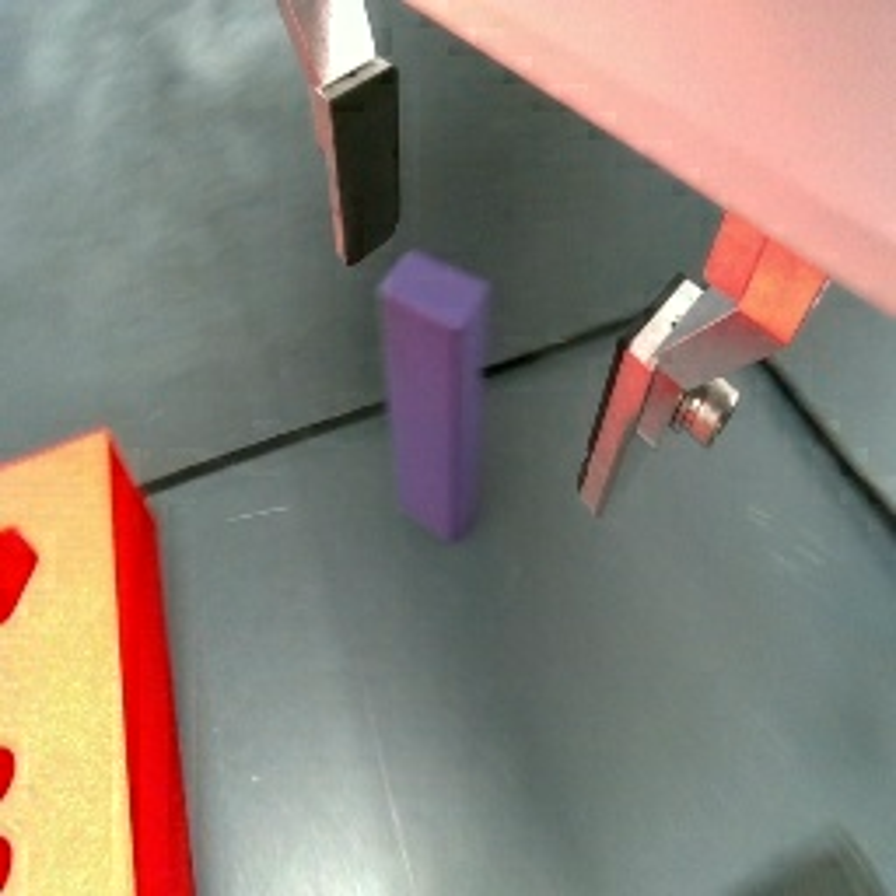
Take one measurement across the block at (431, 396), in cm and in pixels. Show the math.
Actual span ≈ 3.6 cm
Endpoints: (388, 394), (479, 399)
Span in pixels = √((479 - 388)² + (399 - 394)²) = 91 px
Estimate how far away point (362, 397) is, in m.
0.288
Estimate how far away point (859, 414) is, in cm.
27.0
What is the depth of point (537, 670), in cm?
22.9
